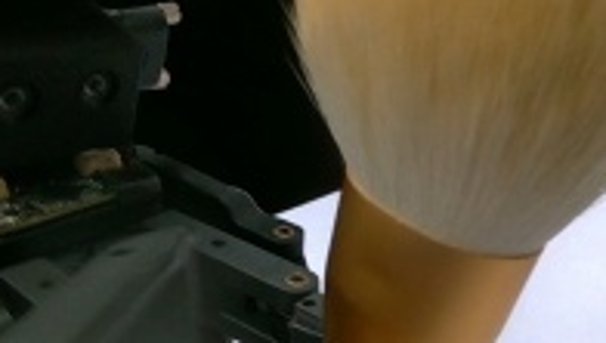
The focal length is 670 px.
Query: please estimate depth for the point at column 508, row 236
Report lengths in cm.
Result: Its depth is about 7.8 cm.
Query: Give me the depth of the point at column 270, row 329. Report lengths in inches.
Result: Its depth is about 6.0 in.
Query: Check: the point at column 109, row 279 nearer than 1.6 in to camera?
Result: no
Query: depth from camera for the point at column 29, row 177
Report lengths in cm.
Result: Around 16.6 cm.
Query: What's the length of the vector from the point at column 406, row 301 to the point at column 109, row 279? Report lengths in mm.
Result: Roughly 36 mm.
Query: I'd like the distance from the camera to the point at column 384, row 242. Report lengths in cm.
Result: The depth is 8.5 cm.
